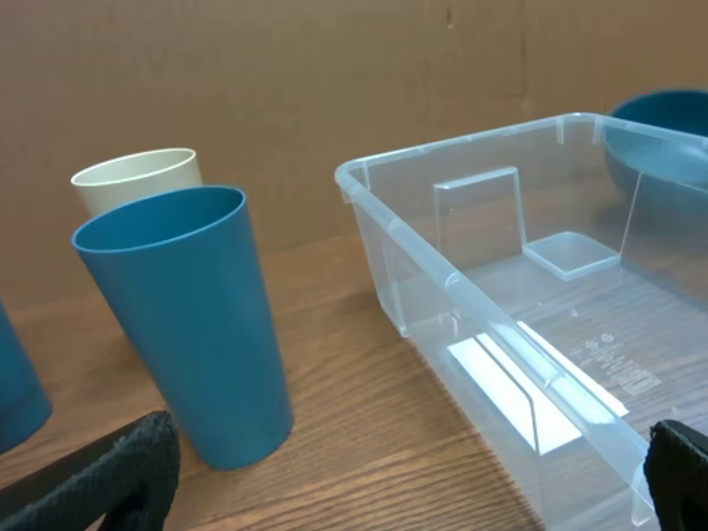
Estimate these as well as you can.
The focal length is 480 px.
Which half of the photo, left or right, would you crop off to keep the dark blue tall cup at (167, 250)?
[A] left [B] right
[B] right
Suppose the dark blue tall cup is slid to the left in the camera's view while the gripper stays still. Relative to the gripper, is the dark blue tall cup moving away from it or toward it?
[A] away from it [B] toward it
[A] away from it
